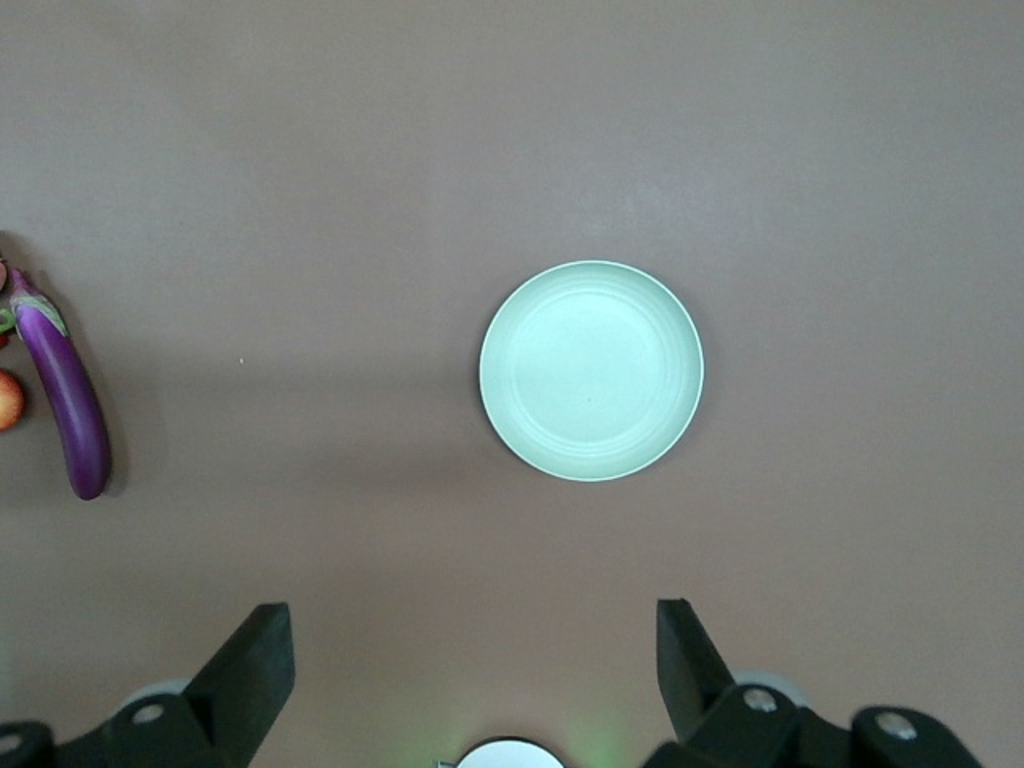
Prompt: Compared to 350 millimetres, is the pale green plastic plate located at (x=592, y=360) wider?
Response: No.

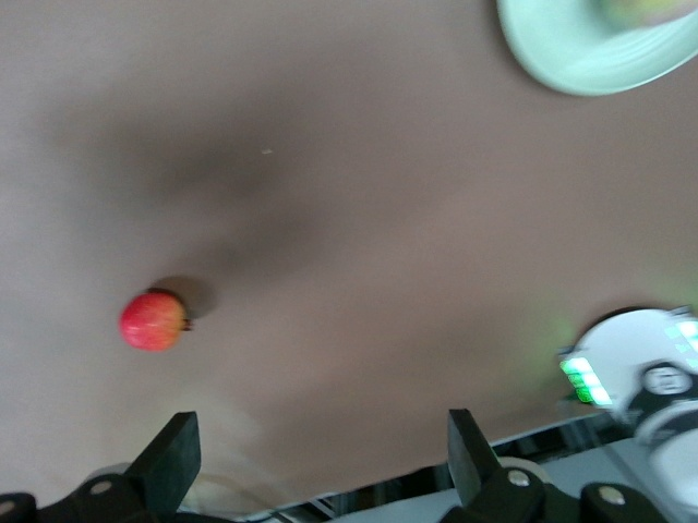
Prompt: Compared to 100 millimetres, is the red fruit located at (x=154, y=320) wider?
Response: No.

